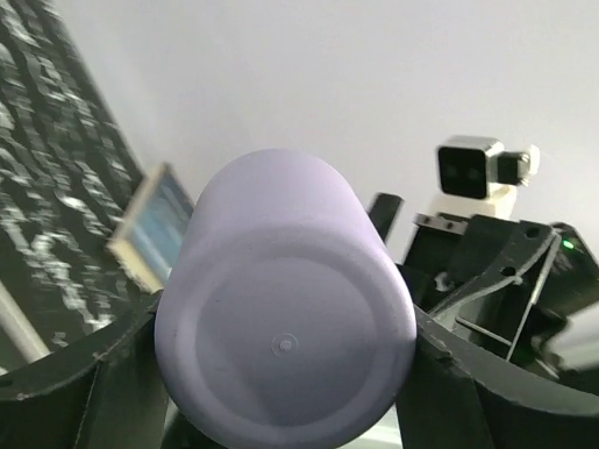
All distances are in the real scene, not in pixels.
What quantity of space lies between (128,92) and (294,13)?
11.70 inches

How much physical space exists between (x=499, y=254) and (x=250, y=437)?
22.7cm

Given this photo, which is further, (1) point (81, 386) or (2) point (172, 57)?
(2) point (172, 57)

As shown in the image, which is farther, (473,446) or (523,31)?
(523,31)

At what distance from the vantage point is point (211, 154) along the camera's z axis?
76.3 centimetres

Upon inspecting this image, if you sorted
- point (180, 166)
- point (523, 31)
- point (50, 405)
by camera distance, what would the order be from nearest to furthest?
point (50, 405)
point (523, 31)
point (180, 166)

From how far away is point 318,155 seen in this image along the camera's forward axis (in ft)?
2.422

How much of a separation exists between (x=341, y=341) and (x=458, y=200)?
281 millimetres

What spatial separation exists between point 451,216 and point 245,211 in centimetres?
27.9

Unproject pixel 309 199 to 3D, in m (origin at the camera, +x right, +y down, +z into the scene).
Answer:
(0.002, -0.006, 0.108)

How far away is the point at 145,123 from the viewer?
759 millimetres

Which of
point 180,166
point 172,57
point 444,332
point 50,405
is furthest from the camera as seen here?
point 180,166

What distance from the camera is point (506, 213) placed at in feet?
1.131

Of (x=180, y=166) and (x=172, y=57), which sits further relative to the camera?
(x=180, y=166)

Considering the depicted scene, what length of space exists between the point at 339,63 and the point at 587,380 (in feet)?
2.436

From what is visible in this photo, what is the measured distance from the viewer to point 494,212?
0.337 meters

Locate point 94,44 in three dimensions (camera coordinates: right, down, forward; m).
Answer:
(-0.318, -0.279, 0.705)

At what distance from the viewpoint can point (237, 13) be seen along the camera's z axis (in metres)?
0.685

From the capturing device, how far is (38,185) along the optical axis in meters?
0.494

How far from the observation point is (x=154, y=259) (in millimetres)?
609

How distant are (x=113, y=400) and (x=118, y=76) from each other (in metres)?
0.749

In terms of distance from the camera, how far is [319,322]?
3.95 inches

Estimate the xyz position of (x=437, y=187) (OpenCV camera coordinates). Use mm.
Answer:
(221, -58, 730)
